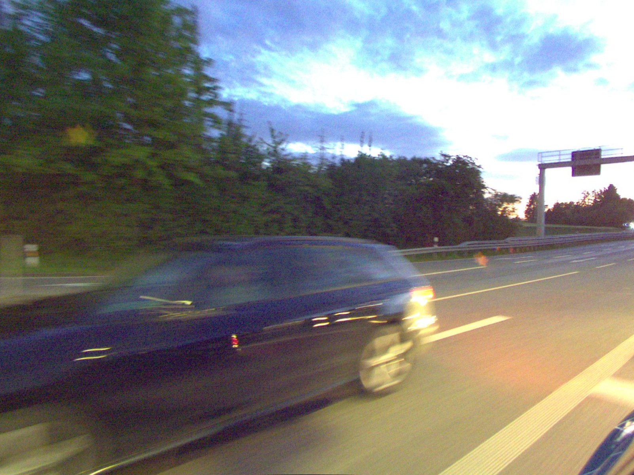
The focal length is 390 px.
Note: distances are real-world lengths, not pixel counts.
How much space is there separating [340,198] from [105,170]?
1330cm

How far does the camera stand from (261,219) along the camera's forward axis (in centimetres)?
2119

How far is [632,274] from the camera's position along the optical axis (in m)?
13.4

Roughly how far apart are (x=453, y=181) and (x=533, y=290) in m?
22.5

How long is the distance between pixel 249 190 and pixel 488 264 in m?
12.5

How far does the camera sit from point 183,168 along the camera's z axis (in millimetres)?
18986

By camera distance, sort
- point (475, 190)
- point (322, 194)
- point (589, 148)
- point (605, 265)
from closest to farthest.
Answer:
point (605, 265) → point (322, 194) → point (475, 190) → point (589, 148)

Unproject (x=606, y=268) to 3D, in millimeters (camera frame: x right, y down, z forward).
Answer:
(11228, 1172, 15475)

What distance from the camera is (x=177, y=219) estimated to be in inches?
760

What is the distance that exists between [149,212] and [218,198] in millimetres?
3318

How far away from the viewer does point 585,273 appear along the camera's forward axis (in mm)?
13939

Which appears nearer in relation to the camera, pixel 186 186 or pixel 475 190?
pixel 186 186

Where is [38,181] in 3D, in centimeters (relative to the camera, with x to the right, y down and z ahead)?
(-1274, -246, 1780)

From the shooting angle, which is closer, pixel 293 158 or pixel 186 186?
pixel 186 186

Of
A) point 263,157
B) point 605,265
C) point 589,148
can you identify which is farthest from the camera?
point 589,148

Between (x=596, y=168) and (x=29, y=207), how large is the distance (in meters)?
41.3

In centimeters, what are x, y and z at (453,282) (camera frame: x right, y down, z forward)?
(413, 129, 1198)

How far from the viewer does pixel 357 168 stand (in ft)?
81.9

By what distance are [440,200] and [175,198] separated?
2035 cm

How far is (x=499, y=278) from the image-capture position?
1265 centimetres

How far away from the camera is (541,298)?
8.78 metres

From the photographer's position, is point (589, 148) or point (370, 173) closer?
point (370, 173)

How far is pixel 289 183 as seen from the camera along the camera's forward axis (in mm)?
23026
